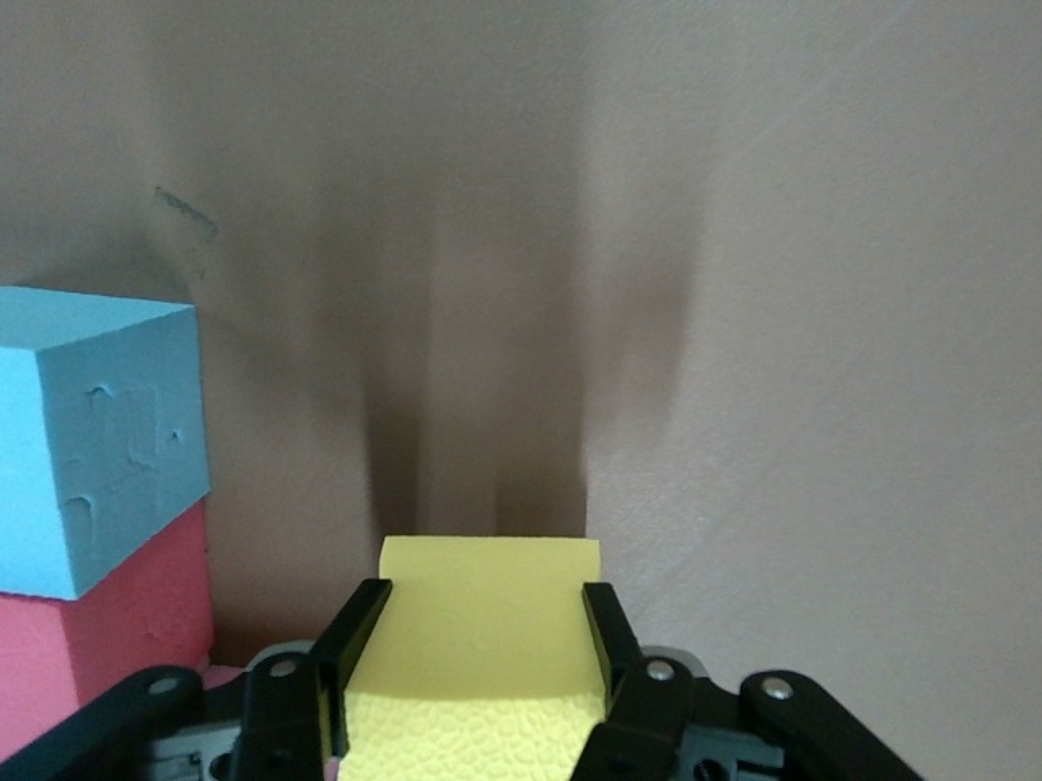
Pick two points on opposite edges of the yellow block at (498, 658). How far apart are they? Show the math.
Actual size ≈ 4.9 cm
Edges: (362, 658), (595, 658)
Size in pixels = 595 - 362 = 233 px
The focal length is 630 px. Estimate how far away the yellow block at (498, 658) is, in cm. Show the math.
Distance from the camera = focal length · actual size / size in pixels = 630 · 4.9 / 233 = 13.2 cm
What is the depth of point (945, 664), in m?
0.202
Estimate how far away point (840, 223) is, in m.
0.165
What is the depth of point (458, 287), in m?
0.177
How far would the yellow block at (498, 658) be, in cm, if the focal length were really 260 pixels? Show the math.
Distance from the camera = focal length · actual size / size in pixels = 260 · 4.9 / 233 = 5.5 cm
